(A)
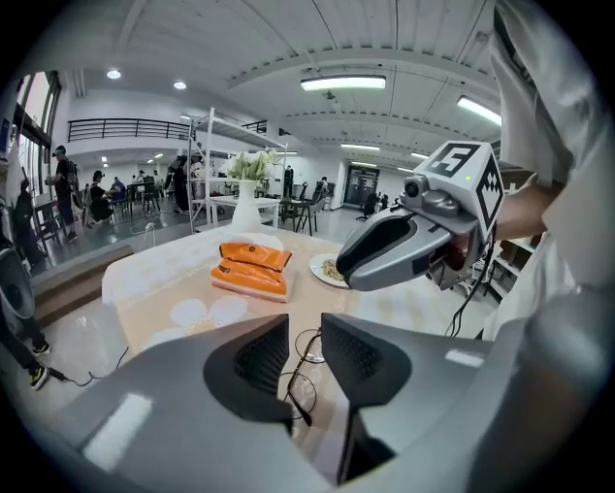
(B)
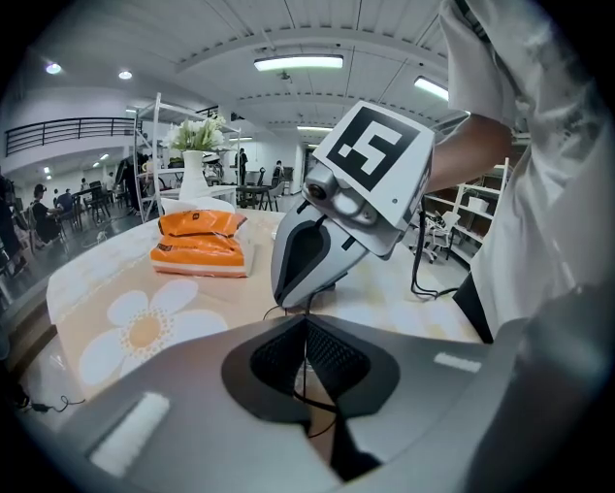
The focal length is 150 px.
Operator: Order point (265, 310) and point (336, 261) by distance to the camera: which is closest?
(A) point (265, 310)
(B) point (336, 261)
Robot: B
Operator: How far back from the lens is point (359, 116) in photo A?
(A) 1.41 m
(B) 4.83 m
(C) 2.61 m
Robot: C
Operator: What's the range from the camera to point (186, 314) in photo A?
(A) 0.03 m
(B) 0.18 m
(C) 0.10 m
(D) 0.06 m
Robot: B
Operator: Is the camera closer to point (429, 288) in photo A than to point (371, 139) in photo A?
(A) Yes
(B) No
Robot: A
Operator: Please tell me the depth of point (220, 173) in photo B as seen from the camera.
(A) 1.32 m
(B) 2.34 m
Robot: B
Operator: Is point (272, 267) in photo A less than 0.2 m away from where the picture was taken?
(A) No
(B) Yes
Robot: A
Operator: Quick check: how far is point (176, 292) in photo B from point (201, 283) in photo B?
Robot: 0.04 m
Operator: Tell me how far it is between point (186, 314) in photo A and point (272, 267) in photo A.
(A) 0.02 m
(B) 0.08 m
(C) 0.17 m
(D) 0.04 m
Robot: C
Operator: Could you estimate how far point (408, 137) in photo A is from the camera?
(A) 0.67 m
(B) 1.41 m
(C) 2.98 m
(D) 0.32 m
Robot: C
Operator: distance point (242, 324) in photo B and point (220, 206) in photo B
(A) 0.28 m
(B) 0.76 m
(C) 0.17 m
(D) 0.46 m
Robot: C
